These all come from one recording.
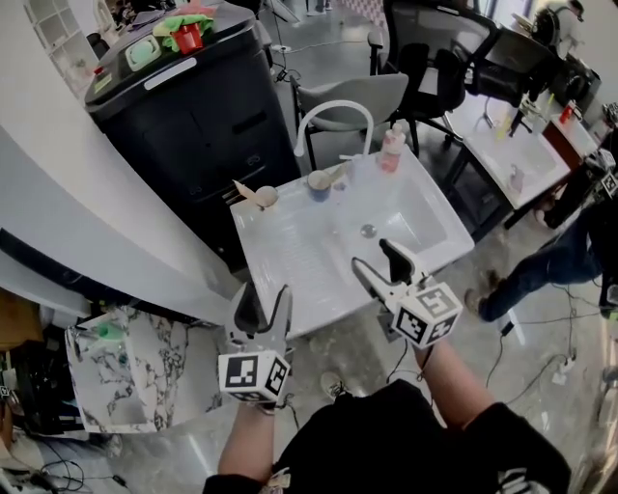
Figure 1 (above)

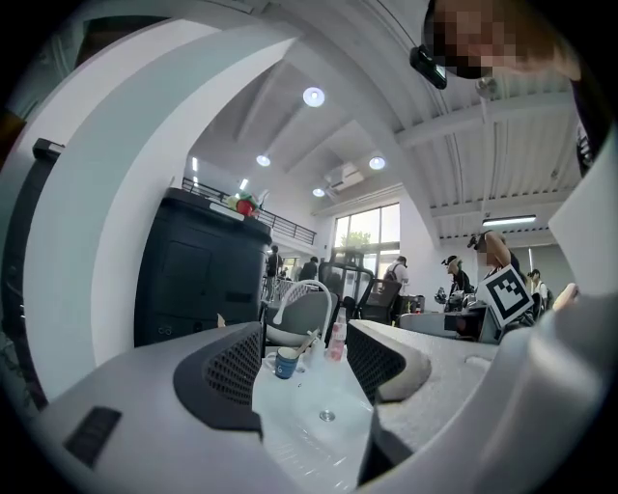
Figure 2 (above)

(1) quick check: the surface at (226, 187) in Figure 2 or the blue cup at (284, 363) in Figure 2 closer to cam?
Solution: blue cup at (284, 363) in Figure 2
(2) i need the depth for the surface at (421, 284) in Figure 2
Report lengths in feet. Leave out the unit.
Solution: 12.1
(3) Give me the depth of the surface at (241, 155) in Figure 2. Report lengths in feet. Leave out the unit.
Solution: 15.6
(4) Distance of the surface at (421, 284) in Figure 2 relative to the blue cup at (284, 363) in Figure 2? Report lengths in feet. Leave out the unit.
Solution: 15.9
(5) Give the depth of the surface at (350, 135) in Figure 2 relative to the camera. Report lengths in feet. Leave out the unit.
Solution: 13.0
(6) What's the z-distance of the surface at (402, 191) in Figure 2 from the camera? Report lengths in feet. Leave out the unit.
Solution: 15.0
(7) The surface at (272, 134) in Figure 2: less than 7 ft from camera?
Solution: no
